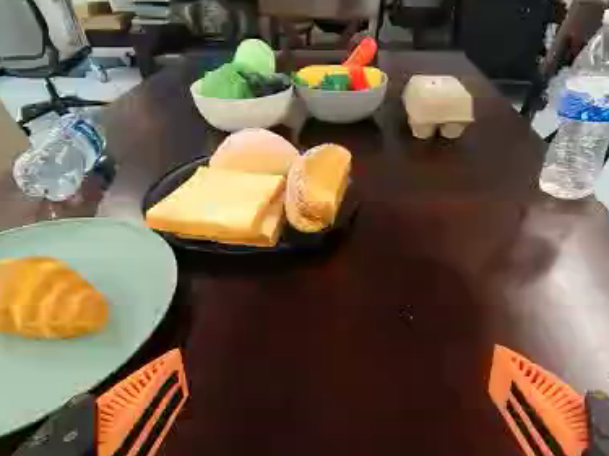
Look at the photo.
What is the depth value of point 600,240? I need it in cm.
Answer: 38.3cm
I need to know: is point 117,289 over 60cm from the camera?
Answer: no
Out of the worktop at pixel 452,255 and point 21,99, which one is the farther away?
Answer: point 21,99
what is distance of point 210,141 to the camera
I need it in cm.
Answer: 64.7cm
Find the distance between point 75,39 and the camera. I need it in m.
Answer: 3.883m
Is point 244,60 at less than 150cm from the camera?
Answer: yes
